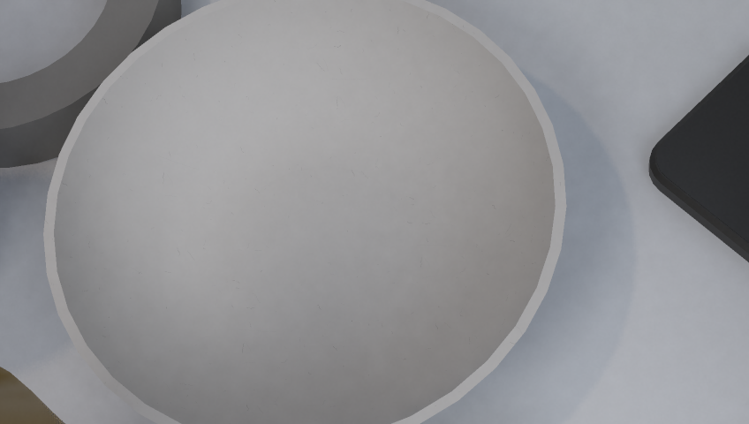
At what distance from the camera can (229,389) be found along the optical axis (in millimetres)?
406

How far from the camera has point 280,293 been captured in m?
0.426

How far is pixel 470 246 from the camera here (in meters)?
0.421

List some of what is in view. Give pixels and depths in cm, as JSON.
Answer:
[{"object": "bowl", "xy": [305, 215], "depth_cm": 43.7}]

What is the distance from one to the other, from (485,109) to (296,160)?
6.3cm

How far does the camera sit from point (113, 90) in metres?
0.422

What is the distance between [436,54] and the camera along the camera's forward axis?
1.404ft

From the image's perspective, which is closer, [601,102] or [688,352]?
[688,352]

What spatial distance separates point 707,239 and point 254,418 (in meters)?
0.143

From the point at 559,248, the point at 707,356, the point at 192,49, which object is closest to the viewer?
the point at 559,248

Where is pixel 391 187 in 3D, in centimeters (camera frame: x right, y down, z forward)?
(0.5, -0.7, 43.7)

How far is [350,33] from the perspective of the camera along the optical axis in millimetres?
436

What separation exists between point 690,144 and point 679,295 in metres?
0.046

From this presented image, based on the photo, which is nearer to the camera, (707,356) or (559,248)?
(559,248)

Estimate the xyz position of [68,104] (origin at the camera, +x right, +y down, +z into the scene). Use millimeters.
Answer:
(-94, -33, 440)

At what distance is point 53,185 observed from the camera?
1.341ft

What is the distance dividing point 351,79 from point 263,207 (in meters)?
0.048

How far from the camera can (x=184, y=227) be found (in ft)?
1.432
